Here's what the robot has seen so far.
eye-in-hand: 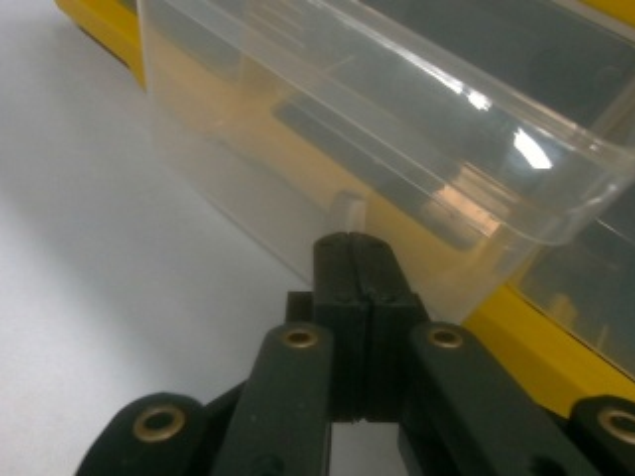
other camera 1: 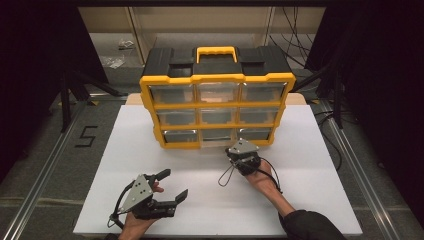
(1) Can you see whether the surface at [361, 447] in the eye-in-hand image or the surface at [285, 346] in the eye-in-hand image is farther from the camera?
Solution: The surface at [361, 447] in the eye-in-hand image.
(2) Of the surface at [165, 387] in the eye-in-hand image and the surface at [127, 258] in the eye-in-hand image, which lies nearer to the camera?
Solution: The surface at [165, 387] in the eye-in-hand image.
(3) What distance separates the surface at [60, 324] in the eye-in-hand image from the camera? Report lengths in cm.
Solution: 13.4 cm.
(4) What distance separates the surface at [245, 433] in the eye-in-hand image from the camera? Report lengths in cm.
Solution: 5.0 cm.
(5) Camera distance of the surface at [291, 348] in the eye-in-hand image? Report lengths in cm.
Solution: 6.7 cm.
